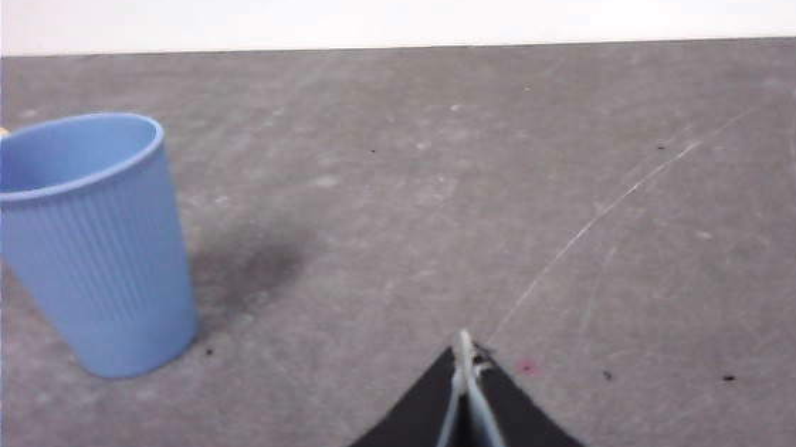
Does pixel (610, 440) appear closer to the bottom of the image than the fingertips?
yes
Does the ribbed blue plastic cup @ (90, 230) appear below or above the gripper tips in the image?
above
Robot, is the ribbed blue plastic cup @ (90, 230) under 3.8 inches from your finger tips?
no
